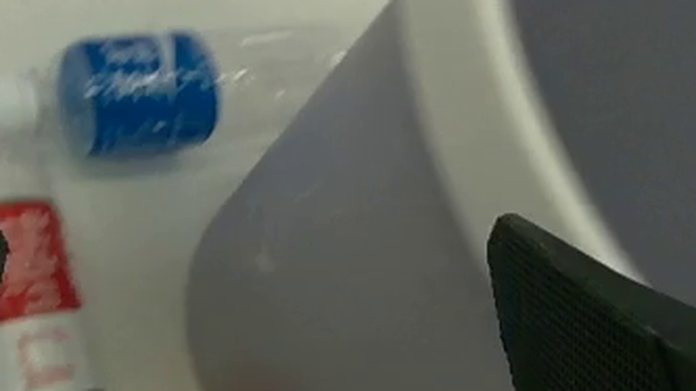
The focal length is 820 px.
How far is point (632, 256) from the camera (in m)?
0.395
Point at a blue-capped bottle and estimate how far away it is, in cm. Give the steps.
Location: (126, 95)
Endpoints: (161, 33), (171, 152)
Size in pixels = sqrt((171 - 161)^2 + (152 - 33)^2) = 119 px
Actual size ≈ 6.2 cm
Distance from the camera = focal length * actual size / size in pixels = 820 * 6.2 / 119 = 42.7 cm
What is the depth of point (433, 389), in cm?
28.0
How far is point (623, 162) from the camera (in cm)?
40.1
